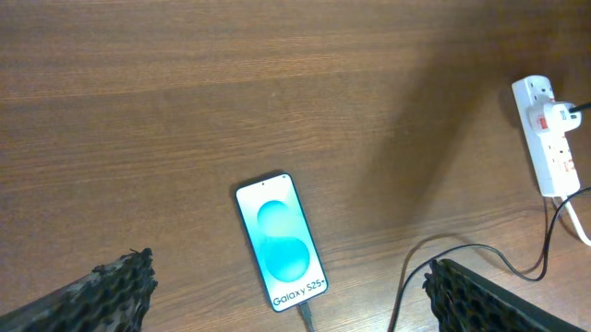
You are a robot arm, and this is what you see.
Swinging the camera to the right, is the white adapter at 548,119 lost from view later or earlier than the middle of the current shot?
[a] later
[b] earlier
a
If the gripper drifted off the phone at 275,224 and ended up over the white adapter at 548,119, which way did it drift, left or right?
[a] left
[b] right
b
